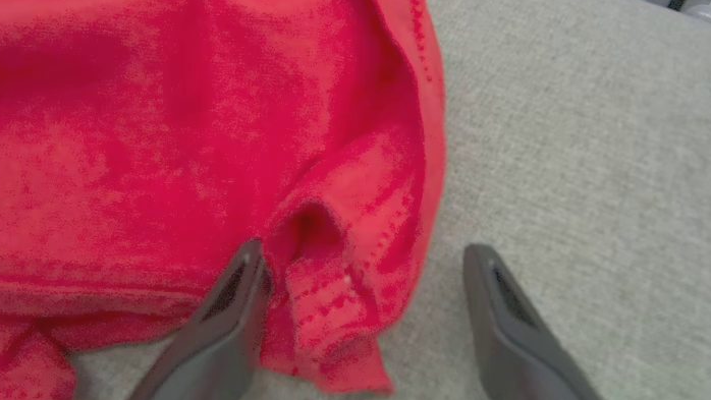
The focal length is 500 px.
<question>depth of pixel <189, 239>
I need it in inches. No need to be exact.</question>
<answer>Around 4 inches</answer>
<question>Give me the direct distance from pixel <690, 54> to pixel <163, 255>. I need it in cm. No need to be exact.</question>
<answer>Around 19 centimeters</answer>
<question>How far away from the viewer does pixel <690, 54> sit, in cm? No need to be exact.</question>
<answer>Around 18 centimeters</answer>
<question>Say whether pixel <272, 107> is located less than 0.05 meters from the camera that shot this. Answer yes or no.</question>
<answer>No</answer>
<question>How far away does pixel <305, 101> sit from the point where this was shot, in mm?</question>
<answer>Around 113 millimeters</answer>
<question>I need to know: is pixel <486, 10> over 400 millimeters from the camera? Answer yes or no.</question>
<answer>No</answer>
